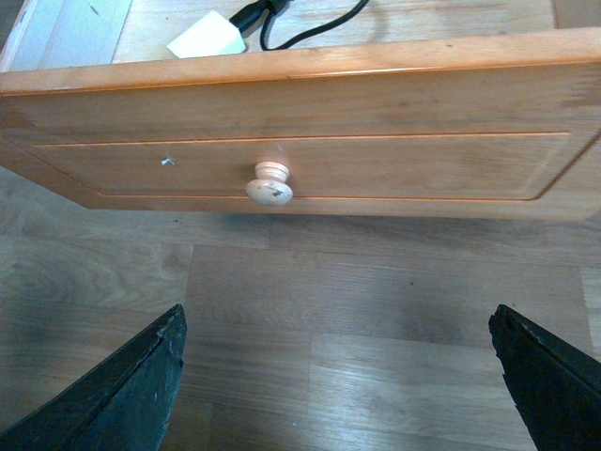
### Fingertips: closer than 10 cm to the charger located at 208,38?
No

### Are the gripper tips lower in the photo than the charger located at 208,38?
Yes

